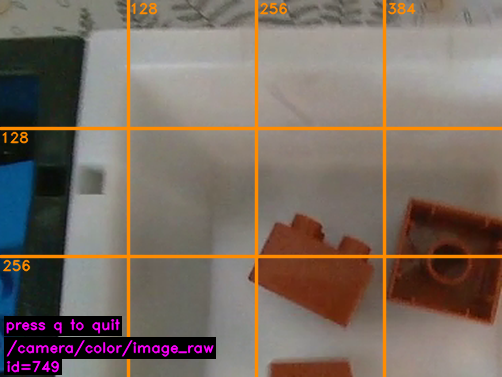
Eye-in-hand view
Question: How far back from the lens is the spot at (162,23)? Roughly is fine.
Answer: 216 mm

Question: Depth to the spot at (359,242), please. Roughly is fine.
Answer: 153 mm

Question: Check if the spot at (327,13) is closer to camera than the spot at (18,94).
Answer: no

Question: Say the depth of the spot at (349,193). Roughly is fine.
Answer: 179 mm

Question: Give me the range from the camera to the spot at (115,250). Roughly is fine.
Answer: 118 mm

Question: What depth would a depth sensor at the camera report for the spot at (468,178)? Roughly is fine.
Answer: 171 mm

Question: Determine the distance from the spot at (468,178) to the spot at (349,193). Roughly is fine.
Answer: 40 mm

